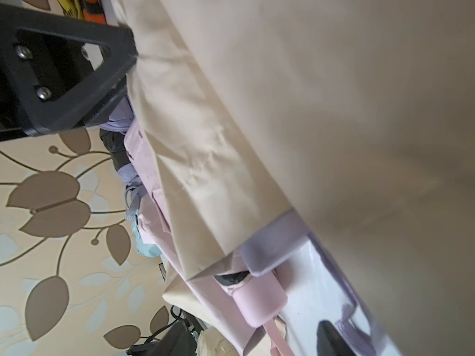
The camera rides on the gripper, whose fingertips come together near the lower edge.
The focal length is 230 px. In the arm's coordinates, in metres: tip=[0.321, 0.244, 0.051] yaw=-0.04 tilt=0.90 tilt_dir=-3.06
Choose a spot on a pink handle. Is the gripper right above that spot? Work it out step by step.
Pink handle: at (257, 301)
Where the gripper would land: (322, 276)
Offset right in the image ≈ -0.023 m
Offset up in the image ≈ -0.026 m
Image right, in the arm's axes = (cos(yaw), sin(yaw)) = (cos(-0.04), sin(-0.04)) = (0.999, -0.040)
Image up, in the arm's axes = (-sin(yaw), cos(yaw)) = (0.040, 0.999)
Move = offset right × image right + offset up × image up = -0.023 × (0.999, -0.040) + (-0.026) × (0.040, 0.999) = (-0.024, -0.025) m
Target = tip + move = (0.321, 0.244) + (-0.024, -0.025) = (0.297, 0.219) m
Distance to move = √((-0.024)² + (-0.025)²) = 0.035 m
Lined up (within 0.02 m)? 0.035 ≥ 0.02, so no
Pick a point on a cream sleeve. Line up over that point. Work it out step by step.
Cream sleeve: at (206, 143)
Where the gripper would land: (322, 276)
Offset right in the image ≈ -0.039 m
Offset up in the image ≈ 0.064 m
Image right, in the arm's axes = (cos(yaw), sin(yaw)) = (cos(-0.04), sin(-0.04)) = (0.999, -0.040)
Image up, in the arm's axes = (-sin(yaw), cos(yaw)) = (0.040, 0.999)
Move = offset right × image right + offset up × image up = -0.039 × (0.999, -0.040) + 0.064 × (0.040, 0.999) = (-0.036, 0.065) m
Target = tip + move = (0.321, 0.244) + (-0.036, 0.065) = (0.285, 0.309) m
Distance to move = √((-0.036)² + 0.065²) = 0.074 m
Lined up to begin with (within 0.02 m)? 0.074 ≥ 0.02, so no
